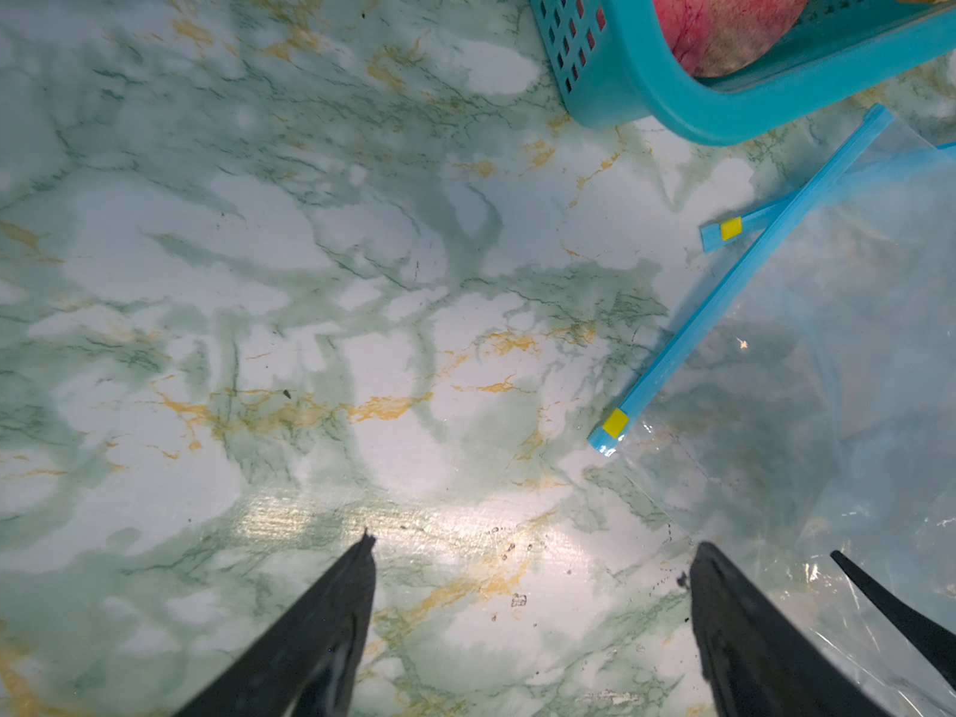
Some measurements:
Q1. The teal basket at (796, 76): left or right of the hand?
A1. right

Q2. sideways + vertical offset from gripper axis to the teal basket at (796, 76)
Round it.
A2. right by 3 inches / up by 4 inches

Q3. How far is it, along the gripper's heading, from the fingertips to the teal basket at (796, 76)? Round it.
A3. 3 inches

